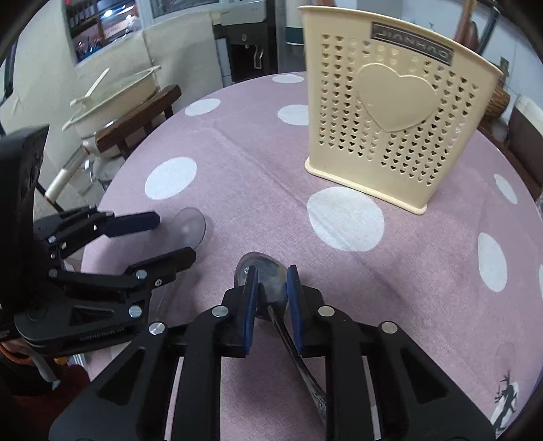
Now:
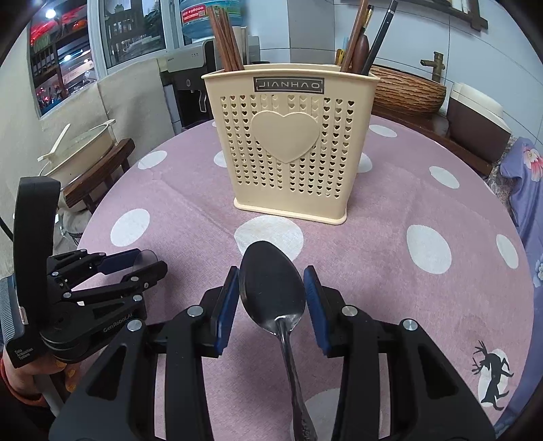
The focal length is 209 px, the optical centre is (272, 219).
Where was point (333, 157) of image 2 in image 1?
[440, 139]
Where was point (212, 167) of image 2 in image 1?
[277, 122]
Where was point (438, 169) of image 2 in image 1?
[501, 178]
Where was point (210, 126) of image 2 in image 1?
[271, 80]
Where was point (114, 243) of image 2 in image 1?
[148, 194]
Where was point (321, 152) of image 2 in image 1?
[429, 130]
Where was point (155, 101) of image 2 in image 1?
[205, 53]
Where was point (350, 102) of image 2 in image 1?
[474, 86]
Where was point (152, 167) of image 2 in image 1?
[202, 114]
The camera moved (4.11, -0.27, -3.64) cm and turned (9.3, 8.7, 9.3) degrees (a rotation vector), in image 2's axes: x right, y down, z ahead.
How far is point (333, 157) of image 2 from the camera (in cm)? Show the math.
Match in image 1: (440, 139)
Lens distortion: too large to triangulate
Depth ~ 16.8 cm
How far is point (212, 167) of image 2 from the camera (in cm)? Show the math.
Match in image 1: (277, 122)
Lens distortion: too large to triangulate
Depth ~ 31.7 cm
